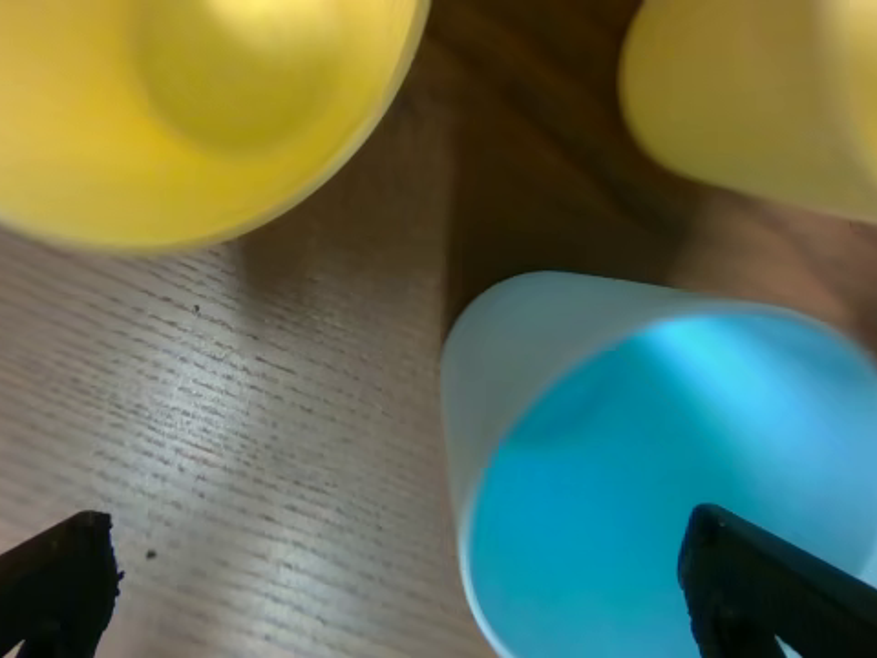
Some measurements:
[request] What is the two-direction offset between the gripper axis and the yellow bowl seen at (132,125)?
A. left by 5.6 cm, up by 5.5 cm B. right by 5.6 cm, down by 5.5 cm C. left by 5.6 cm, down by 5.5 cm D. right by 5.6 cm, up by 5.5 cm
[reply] A. left by 5.6 cm, up by 5.5 cm
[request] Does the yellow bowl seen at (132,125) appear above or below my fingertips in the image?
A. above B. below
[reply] A. above
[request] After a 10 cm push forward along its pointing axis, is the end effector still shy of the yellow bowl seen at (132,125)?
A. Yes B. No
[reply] B. No
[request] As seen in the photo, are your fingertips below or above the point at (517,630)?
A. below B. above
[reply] B. above
